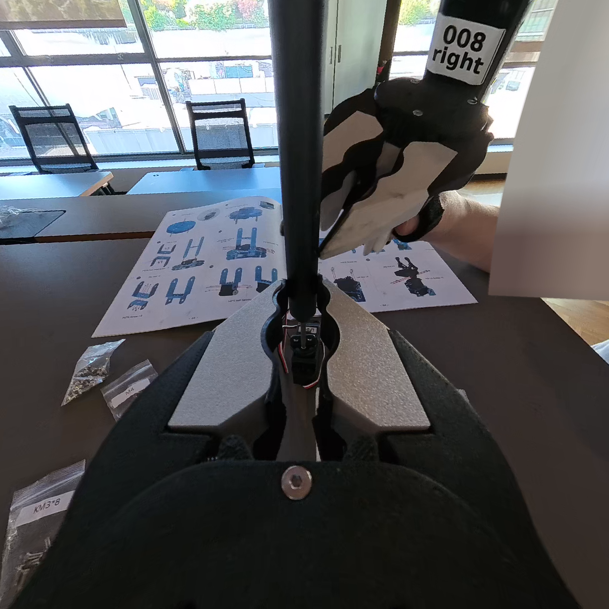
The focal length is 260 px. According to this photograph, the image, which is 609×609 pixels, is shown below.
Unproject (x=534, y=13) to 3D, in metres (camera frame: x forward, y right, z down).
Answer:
(2.471, 2.225, -2.811)

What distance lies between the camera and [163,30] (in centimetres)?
236.1

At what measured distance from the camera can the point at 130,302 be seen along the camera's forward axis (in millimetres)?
296

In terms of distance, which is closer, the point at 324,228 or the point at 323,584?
the point at 323,584

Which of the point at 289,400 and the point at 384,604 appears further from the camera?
the point at 289,400

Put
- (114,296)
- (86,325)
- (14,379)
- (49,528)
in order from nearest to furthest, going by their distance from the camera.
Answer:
(49,528) < (14,379) < (86,325) < (114,296)

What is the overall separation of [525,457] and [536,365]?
91 millimetres

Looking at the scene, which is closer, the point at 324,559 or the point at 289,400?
the point at 324,559

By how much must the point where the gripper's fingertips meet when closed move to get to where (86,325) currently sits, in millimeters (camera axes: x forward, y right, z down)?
(121, -233, 37)

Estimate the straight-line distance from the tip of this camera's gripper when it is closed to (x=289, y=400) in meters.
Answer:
0.111

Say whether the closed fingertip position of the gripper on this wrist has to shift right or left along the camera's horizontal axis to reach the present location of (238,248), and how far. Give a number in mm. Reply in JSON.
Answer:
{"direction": "left", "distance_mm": 90}

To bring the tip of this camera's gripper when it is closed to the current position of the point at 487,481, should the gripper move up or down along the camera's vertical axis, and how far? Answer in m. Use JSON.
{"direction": "down", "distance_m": 0.051}

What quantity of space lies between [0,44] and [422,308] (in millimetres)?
4289

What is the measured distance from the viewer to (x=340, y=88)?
7.353 feet

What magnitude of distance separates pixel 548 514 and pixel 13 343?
464 millimetres

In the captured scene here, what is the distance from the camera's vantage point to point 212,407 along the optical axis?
0.069m

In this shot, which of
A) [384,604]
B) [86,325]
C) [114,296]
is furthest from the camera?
[114,296]

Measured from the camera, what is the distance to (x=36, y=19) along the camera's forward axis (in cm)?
220.9

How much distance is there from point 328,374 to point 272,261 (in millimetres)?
270

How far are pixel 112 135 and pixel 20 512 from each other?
398.4 cm

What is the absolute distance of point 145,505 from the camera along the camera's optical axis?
0.155 ft

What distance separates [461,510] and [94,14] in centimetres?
384.5

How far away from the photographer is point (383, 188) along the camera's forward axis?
5.00 inches

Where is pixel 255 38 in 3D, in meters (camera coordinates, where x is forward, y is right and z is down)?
(2.445, -0.472, -2.549)

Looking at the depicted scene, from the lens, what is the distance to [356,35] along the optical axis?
6.631 feet

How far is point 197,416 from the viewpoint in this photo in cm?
6.6

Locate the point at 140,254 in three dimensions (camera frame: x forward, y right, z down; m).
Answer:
(0.366, -0.235, -0.072)
